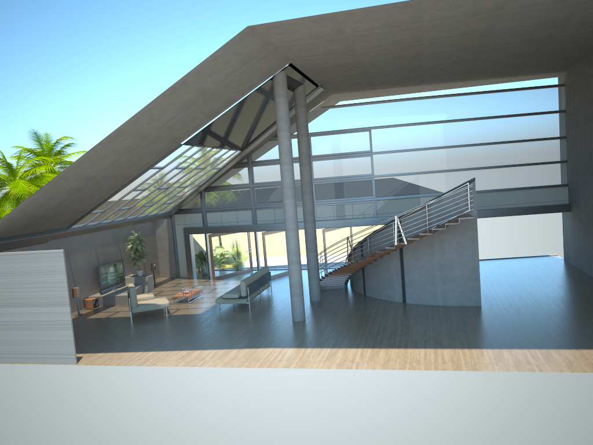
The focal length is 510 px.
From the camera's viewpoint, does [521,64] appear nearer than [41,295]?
No

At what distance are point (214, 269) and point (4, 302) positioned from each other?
997 cm

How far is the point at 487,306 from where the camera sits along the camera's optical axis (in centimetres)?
1448

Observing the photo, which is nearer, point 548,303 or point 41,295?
point 41,295

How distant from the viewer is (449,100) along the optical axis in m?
19.4

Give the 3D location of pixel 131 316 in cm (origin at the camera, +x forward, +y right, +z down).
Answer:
(1616, -520, 296)

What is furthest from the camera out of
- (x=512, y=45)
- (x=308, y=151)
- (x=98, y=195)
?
(x=308, y=151)

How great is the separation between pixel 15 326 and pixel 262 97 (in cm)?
887

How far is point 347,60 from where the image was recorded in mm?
14169

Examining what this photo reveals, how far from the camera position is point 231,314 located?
15.8m

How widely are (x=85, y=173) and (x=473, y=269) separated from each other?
10.7m

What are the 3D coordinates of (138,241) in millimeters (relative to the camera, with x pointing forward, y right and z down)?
(20323, -6268, 745)

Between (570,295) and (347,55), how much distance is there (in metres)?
9.41

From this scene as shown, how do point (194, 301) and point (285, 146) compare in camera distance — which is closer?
point (285, 146)

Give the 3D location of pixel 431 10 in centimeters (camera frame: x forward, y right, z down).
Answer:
(1032, 271, -425)

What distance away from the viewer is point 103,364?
12098 mm

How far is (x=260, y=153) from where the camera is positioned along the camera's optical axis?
2093 cm

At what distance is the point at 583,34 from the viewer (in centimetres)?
1331

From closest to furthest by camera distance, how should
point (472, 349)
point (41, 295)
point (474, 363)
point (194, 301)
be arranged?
point (474, 363) < point (472, 349) < point (41, 295) < point (194, 301)

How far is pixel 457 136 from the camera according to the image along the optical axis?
768 inches

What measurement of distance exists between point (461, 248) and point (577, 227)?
6.69 metres

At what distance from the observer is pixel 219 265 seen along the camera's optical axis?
22021 mm

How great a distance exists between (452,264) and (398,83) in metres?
7.27
